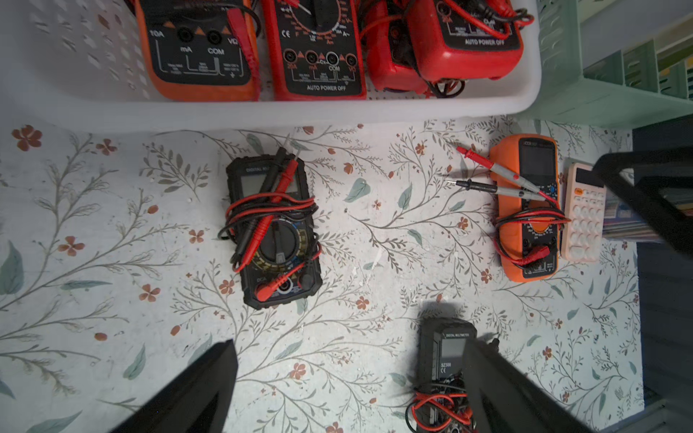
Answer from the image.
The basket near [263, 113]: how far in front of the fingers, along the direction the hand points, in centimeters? ~8.2 centimeters
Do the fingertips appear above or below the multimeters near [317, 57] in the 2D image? below
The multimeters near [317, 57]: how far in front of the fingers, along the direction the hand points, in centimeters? ~19.0 centimeters
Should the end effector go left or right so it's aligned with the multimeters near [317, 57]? left
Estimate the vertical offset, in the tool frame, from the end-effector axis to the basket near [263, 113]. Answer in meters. 0.075 meters up
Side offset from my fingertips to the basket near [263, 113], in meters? 0.046 meters left
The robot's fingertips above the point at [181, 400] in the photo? yes
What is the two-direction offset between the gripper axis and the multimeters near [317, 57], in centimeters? 2.5 centimeters left, then 10.9 centimeters up
